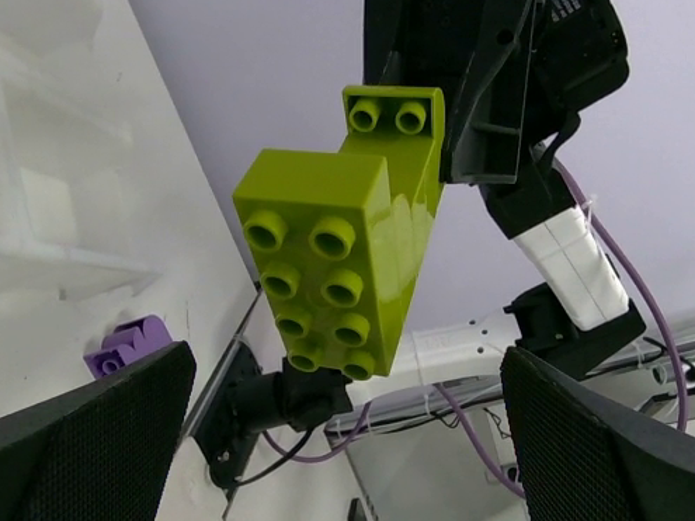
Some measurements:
Prompt: How far is pixel [148, 292] from where the picture was taken?
Response: 55.4 cm.

Prompt: How far is pixel [662, 101] from where the picture was taken?
Response: 74.1 cm.

Prompt: How far is pixel [315, 400] from where the picture was taken?
Response: 57.9 cm.

Prompt: How far is the lego @ [340, 250] from where the picture was taken?
Response: 12.0 cm.

Prompt: How far is pixel [548, 41] from where the picture was taken?
Response: 31.5 cm.

Prompt: How far is pixel [82, 370] from where the picture was taken?
Response: 42.8 cm.

Prompt: Work out how far pixel [605, 287] is from the camera's viewpoint.
Response: 48.8 cm.

